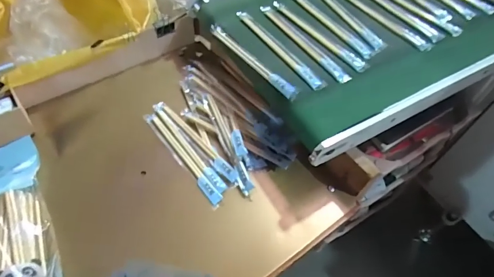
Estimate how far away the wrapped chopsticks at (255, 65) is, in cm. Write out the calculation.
Endpoints: (211, 24), (295, 97)
Physical size ≈ 18.8 cm
Apparent size = √((295 − 211)² + (97 − 24)²) = 111 px
Focal length ≈ 350 px
Distance = focal length × physical size / apparent size = 350 × 18.8 / 111 = 59.3 cm
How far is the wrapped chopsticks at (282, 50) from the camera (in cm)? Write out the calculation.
Endpoints: (238, 11), (321, 88)
Physical size ≈ 20.0 cm
Apparent size = √((321 − 238)² + (88 − 11)²) = 113 px
Distance = focal length × physical size / apparent size = 350 × 20.0 / 113 = 61.9 cm
